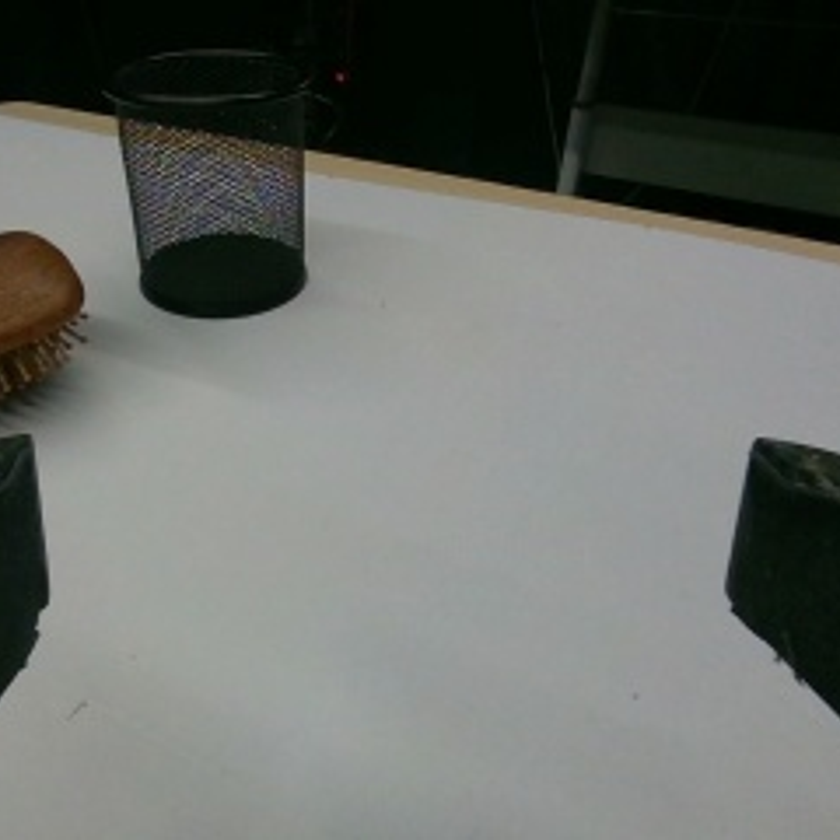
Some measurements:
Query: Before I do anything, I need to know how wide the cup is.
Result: Around 3.0 inches
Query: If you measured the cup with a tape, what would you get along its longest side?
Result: Around 5.1 inches
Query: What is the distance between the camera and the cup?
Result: Around 11.5 inches
